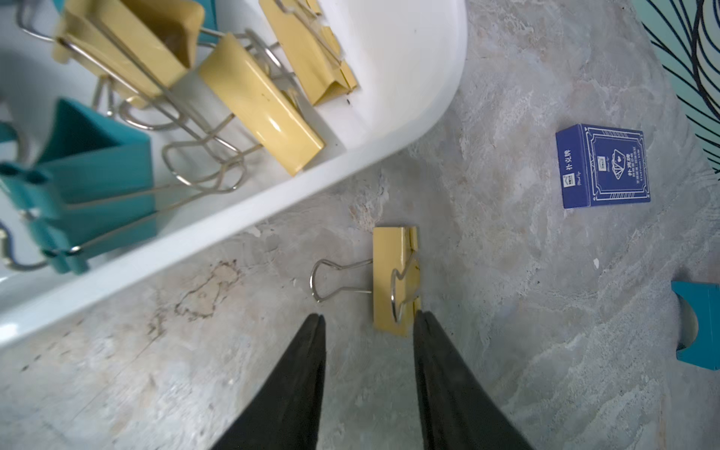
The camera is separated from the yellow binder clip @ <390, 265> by 12.6cm.
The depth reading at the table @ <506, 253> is 17.9cm.
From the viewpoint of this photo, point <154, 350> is 10.3cm away.
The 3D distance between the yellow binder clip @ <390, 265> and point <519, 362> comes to 12.6cm.
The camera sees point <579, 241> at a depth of 21.5cm.
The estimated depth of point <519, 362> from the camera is 17.4cm.
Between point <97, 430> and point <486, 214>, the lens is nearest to point <97, 430>.
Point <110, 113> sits 10.0cm from the camera.
